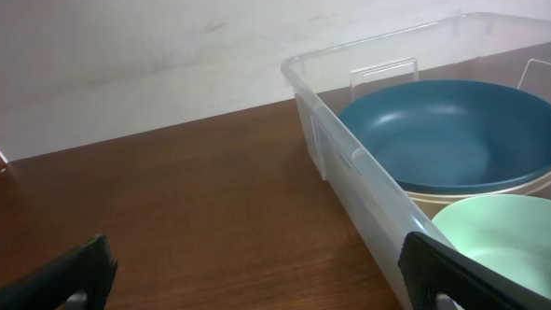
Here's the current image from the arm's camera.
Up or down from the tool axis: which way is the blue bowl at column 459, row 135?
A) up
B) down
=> B
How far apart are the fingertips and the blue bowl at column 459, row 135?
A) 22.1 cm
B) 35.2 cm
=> B
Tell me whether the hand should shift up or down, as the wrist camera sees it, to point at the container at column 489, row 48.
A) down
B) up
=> B
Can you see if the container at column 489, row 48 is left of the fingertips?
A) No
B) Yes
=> A
